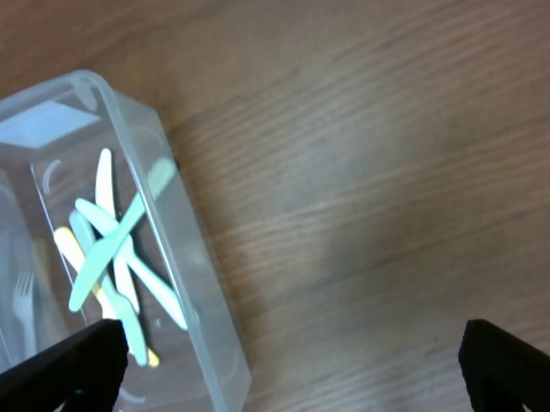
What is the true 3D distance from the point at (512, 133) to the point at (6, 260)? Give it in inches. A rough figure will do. Approximately 19 in.
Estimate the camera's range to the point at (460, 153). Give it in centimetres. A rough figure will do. Approximately 32 cm.
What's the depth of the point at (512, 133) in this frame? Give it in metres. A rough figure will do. Approximately 0.31 m.
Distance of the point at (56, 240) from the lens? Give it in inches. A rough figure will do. Approximately 16 in.
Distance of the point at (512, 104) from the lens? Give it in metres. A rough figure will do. Approximately 0.31 m.
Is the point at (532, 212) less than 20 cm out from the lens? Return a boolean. False
